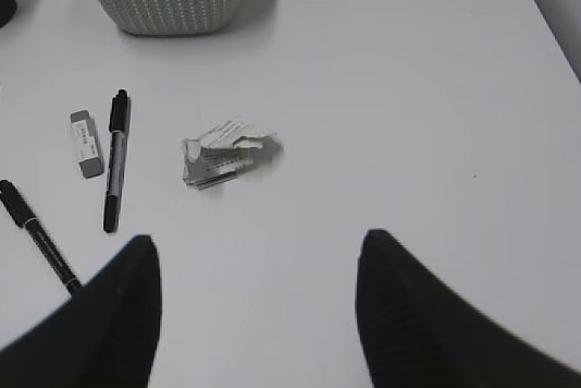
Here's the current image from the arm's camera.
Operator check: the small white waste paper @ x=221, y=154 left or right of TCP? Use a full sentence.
To grasp the small white waste paper, the jaws have to slide left.
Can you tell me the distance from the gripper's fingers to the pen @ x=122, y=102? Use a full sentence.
Measured at the fingertips, my distance to the pen @ x=122, y=102 is 0.363 m.
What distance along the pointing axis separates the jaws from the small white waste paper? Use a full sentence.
The gripper's remaining advance to be level with the small white waste paper is 0.276 m.
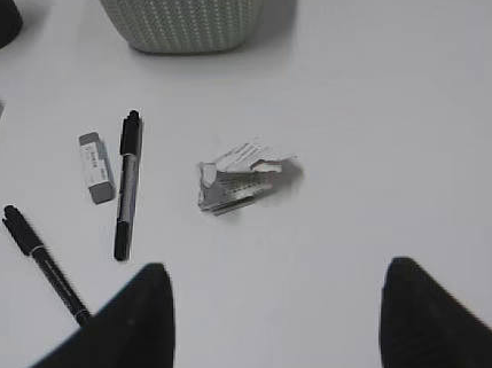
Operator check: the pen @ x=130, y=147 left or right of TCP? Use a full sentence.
To grasp the pen @ x=130, y=147, the jaws have to slide left.
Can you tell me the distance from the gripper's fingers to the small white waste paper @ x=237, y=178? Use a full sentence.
Measured at the fingertips, my distance to the small white waste paper is 0.291 m.
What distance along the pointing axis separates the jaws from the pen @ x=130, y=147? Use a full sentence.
The gripper's remaining advance to be level with the pen @ x=130, y=147 is 0.317 m.
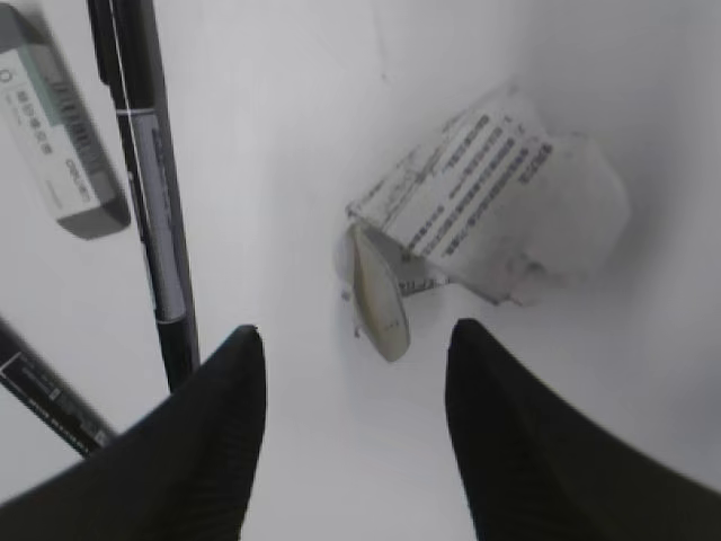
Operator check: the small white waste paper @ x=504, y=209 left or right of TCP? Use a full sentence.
To grasp the small white waste paper, the jaws have to slide right.
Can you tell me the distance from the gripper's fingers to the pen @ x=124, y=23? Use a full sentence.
Measured at the fingertips, my distance to the pen @ x=124, y=23 is 0.102 m.
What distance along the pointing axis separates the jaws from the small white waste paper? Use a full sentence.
The gripper's remaining advance to be level with the small white waste paper is 0.048 m.
